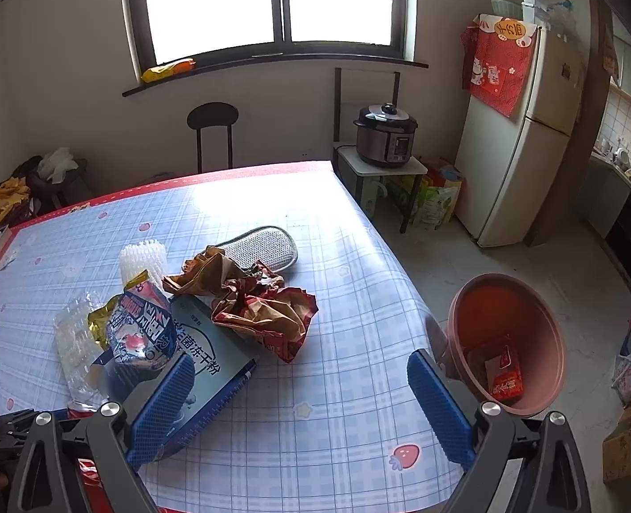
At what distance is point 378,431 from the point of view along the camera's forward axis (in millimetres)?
221

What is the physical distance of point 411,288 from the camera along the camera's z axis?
0.33 m

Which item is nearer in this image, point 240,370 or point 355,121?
point 240,370

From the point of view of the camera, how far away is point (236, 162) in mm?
1391

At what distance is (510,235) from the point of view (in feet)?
4.61

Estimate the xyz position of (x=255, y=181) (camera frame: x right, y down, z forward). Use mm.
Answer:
(-124, -159, 556)

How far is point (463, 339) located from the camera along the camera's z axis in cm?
48.7

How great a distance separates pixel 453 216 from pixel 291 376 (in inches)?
67.68

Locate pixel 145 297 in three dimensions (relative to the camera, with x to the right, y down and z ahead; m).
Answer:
(-0.190, 0.044, 0.262)

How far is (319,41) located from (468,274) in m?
1.47

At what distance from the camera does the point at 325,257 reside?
0.40m

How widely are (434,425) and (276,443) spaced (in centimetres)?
21.1

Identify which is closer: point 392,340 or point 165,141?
point 392,340

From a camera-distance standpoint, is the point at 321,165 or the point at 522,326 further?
the point at 321,165

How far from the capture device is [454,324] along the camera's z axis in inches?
13.77

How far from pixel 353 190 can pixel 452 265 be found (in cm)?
67.4

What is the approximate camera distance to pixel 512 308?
0.42 meters

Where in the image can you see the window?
(273, 14)
